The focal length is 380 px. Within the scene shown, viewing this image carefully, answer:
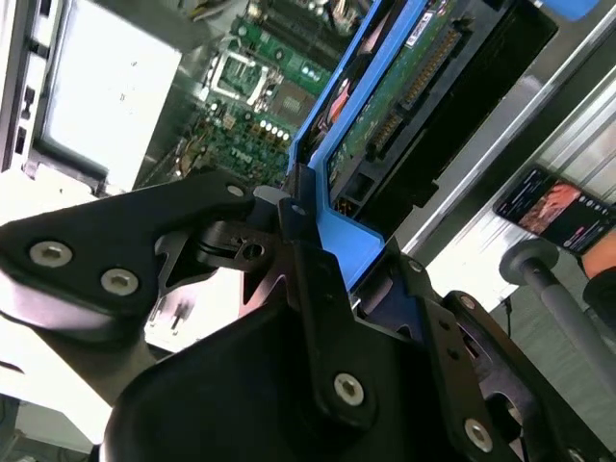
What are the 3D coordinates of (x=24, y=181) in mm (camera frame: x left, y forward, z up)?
(234, 313, 39)

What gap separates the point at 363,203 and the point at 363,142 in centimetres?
2.1

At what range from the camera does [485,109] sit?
114 mm

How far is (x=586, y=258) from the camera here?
23.67 inches

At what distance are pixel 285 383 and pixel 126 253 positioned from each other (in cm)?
3.9

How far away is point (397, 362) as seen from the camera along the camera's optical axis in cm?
8.3

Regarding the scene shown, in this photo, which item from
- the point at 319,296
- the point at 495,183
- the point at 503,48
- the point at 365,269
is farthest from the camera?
the point at 495,183

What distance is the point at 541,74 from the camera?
27.9 cm

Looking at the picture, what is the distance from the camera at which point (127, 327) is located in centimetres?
6.5

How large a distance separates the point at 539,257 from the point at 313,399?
0.576 metres

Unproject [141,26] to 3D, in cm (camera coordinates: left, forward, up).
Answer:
(11.6, 26.6, 14.3)

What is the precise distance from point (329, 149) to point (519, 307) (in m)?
1.891

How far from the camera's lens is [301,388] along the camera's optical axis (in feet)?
0.213

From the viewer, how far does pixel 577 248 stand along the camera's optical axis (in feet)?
1.720

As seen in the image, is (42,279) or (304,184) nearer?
(42,279)

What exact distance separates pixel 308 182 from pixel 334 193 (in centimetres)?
1.3

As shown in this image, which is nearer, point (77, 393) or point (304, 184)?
point (77, 393)

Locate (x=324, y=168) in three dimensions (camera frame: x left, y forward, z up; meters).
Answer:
(-0.007, 0.153, 0.024)

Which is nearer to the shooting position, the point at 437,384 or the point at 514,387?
the point at 437,384

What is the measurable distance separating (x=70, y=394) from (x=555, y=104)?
1.047 feet

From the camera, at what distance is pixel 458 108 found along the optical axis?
0.115 metres

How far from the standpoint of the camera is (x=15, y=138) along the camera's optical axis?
0.961ft

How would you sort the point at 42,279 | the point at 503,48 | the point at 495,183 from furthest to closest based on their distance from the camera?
the point at 495,183 > the point at 503,48 > the point at 42,279
